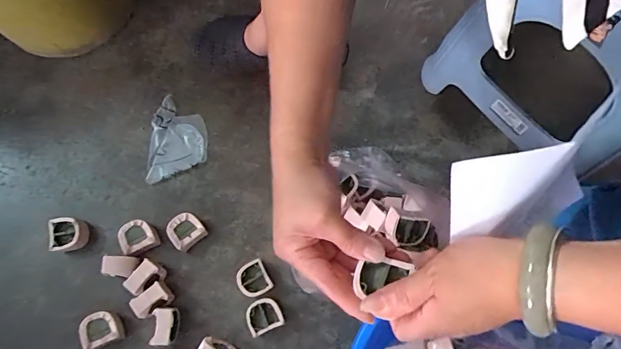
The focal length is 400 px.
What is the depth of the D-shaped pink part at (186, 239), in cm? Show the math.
Opposite edges: (171, 242), (198, 218)
Real size ≈ 5.2 cm
Size in the image = √((198 − 171)² + (242 − 218)²) = 36 px
Depth = focal length × real size ÷ size in the image = 400 × 5.2 ÷ 36 = 57.8 cm
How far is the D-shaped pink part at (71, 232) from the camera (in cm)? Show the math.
Opposite edges: (48, 234), (90, 234)
Real size ≈ 5.9 cm
Size in the image = 90 − 48 = 42 px
Depth = focal length × real size ÷ size in the image = 400 × 5.9 ÷ 42 = 56.2 cm
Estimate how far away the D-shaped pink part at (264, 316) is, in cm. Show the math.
Opposite edges: (246, 323), (280, 308)
Real size ≈ 5.1 cm
Size in the image = √((280 − 246)² + (323 − 308)²) = 37 px
Depth = focal length × real size ÷ size in the image = 400 × 5.1 ÷ 37 = 55.1 cm
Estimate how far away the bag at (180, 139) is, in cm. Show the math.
Opposite edges: (169, 94), (160, 181)
Real size ≈ 13.8 cm
Size in the image = √((169 − 160)² + (181 − 94)²) = 87 px
Depth = focal length × real size ÷ size in the image = 400 × 13.8 ÷ 87 = 63.4 cm
